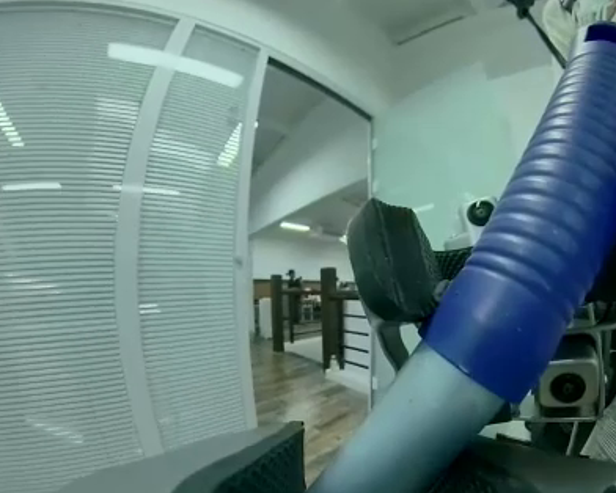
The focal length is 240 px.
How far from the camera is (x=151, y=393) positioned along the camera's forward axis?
770 mm

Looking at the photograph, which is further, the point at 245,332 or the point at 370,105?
the point at 370,105

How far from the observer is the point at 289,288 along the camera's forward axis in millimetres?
4292

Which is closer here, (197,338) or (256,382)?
(197,338)

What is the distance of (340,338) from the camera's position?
257.4cm

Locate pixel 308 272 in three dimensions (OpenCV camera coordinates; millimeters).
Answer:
(10, 508, 4747)

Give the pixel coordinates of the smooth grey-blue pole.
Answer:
(377, 456)

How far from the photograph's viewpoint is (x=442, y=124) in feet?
4.443

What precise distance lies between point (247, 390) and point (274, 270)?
381.1 centimetres

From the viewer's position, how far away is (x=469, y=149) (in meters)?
1.204

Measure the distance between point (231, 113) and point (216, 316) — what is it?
3.169ft

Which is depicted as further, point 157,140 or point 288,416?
point 288,416

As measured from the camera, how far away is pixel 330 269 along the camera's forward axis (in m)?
2.851

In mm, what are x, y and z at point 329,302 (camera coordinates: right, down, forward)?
(243, 653, 2748)

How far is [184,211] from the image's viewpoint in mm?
996

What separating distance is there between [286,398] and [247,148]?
2.082 meters

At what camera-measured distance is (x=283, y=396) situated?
79.59 inches

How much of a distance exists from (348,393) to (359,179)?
225.8 centimetres
